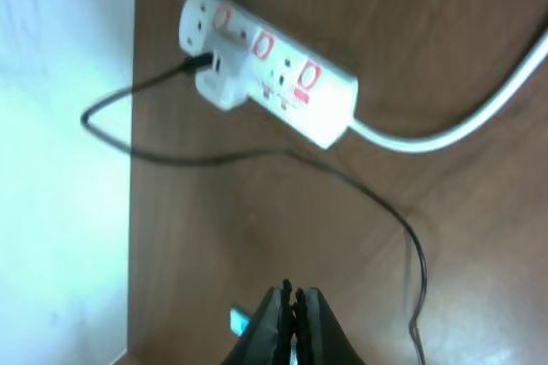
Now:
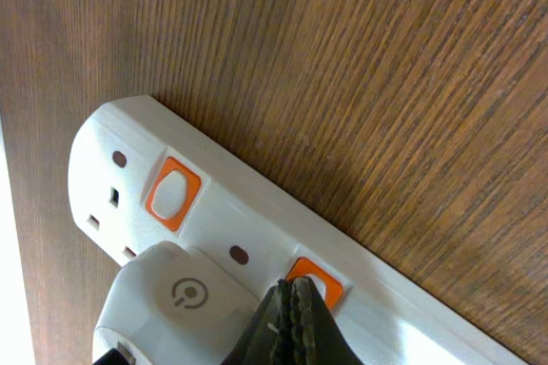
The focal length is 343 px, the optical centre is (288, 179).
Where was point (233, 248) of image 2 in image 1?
[242, 33]
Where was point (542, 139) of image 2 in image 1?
out of view
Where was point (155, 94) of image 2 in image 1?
out of view
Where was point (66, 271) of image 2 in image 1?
[162, 103]
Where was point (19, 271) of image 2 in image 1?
[130, 116]
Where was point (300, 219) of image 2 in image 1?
[264, 24]
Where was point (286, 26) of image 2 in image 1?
out of view
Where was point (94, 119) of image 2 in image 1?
out of view
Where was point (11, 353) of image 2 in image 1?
[120, 177]
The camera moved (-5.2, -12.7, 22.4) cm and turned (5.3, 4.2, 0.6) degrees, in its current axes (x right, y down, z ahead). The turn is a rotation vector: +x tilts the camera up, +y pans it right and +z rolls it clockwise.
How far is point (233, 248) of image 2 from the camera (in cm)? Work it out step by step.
Same point in image 1: (242, 33)
Lens distortion: small
With the camera's turn undone = (242, 33) rotated by (-5.3, -4.2, -0.6) degrees = (217, 68)
Shift in y = 68 − 248 = -180 px
Pixels from centre = 68 − 179 = -111 px
Depth = (focal length × move down − pixels from centre × move ahead) / shift = (343 × (-12.7) − (-111) × 22.4) / (-180) = (-4356.1 − (-2486.4)) / (-180) = -1869.7 / (-180) = 10.4 cm
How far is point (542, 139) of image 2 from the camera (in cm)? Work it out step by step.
Same point in image 1: out of view, so can't triangulate
Estimated depth ≈ 7.9 cm
